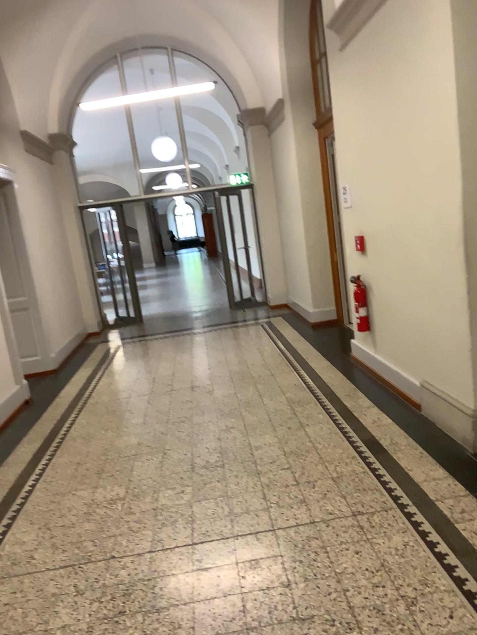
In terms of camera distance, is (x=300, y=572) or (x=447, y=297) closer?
(x=300, y=572)

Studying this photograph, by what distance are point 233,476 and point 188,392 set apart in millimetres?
1835

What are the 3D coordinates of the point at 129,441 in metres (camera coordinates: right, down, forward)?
(-0.82, 0.94, 3.94)

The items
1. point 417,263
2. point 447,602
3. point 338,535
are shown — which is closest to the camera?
point 447,602

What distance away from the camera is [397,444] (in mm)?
3295

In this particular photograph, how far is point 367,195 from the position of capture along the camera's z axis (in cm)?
427

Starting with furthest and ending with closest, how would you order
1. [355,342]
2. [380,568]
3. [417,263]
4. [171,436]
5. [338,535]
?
[355,342] → [171,436] → [417,263] → [338,535] → [380,568]

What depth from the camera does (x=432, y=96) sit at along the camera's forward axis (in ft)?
9.70

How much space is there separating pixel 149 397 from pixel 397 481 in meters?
2.70

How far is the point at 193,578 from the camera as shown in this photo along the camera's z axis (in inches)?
90.7

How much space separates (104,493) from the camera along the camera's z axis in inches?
125

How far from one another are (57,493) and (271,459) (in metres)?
1.34

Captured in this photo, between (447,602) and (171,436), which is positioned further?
(171,436)

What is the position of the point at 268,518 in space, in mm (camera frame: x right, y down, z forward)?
(146, 1030, 2674)

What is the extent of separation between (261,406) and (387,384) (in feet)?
3.47

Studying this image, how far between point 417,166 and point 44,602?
3080 millimetres

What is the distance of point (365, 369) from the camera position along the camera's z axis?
483 cm

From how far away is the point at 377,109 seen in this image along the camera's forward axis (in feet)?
12.4

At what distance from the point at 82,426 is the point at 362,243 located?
112 inches

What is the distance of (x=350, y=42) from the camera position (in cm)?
417

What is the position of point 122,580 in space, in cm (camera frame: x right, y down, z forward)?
(-53, 118, 236)

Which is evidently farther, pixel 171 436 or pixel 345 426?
pixel 171 436

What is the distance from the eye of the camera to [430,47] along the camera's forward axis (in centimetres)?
293
